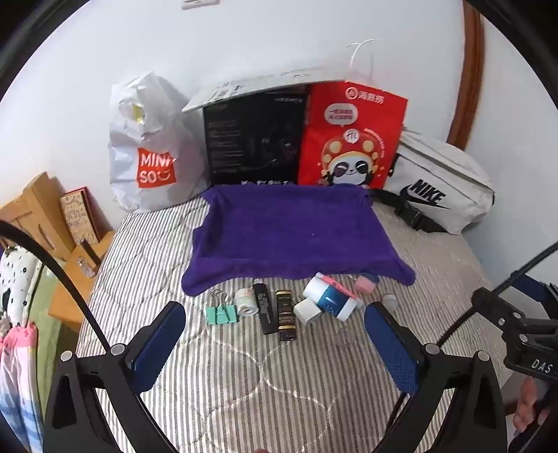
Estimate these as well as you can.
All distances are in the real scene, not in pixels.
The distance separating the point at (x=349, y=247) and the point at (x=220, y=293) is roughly 24 cm.
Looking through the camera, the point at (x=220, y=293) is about 32 cm away.
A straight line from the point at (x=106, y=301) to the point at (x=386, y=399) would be 47 cm long.
